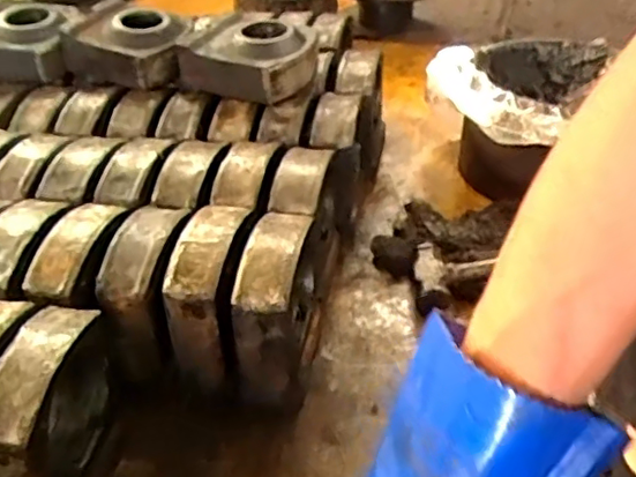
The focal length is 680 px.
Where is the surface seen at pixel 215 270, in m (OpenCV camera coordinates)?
(-0.110, 0.035, 0.721)

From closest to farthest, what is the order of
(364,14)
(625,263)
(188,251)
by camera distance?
(625,263) → (188,251) → (364,14)

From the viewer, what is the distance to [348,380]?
0.825m

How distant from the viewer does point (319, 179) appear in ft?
2.832

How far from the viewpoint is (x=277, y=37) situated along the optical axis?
1.040 meters

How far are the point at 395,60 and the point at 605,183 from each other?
4.501 feet

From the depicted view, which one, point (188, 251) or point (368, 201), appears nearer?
point (188, 251)

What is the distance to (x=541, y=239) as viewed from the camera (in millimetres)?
328

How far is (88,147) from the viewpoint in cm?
94.6

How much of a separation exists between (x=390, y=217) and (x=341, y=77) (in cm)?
24.7

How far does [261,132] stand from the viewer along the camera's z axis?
3.262 ft

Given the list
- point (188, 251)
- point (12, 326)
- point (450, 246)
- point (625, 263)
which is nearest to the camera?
point (625, 263)

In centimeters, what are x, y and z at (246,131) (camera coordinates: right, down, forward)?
(-10.8, -16.2, 100.8)

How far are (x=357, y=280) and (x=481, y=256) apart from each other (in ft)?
0.581

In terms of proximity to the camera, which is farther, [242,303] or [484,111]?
[484,111]

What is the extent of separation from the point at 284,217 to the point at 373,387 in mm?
227

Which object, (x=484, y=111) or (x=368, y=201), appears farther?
(x=368, y=201)

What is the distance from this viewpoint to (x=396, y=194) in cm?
116.9

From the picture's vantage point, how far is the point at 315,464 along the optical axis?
72.2cm

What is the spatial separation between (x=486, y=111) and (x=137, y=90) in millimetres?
546

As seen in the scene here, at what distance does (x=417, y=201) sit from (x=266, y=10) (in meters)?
0.576

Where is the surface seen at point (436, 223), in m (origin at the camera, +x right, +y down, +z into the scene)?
(0.185, -0.024, 1.068)

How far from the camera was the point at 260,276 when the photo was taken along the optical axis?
705mm
